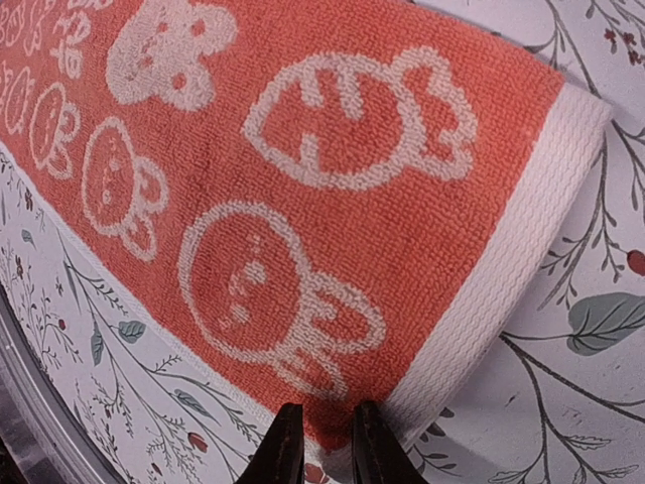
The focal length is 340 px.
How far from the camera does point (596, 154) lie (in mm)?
62

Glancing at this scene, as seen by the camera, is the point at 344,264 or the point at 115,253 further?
the point at 115,253

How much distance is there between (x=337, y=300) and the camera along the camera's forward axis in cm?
8.9

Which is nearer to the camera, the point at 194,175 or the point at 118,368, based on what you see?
the point at 194,175

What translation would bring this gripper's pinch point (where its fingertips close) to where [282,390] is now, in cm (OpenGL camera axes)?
(-1.4, 0.6, -0.6)

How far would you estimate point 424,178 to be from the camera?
0.077m

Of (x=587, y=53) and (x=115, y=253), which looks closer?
(x=587, y=53)

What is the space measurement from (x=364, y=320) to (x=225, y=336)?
1.85 inches

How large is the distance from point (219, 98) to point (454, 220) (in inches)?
2.96

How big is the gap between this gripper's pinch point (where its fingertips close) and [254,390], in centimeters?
2.7

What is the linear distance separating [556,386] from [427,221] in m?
0.060

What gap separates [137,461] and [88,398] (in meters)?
0.051

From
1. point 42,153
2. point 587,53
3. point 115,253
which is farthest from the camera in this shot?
point 42,153

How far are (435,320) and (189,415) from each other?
112mm

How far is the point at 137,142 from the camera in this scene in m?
0.110

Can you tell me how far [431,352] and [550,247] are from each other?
4.0 cm

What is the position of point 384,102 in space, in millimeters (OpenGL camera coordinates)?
(15, 33, -78)

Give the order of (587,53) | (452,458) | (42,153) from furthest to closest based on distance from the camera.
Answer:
(42,153), (452,458), (587,53)

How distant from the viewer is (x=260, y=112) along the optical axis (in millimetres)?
90

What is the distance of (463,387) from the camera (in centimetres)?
8.4

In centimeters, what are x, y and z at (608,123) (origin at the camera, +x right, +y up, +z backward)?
(7.1, 2.9, -6.2)

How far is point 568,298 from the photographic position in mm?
72

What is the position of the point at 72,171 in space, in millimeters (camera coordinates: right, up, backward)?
(-120, 32, -131)

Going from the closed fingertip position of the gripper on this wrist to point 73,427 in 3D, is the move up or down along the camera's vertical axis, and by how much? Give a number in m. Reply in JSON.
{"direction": "down", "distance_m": 0.099}

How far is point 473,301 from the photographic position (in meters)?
0.076

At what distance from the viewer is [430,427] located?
8.9 centimetres

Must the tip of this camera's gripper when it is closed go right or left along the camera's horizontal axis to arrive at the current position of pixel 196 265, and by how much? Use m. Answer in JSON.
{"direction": "left", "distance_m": 0.043}
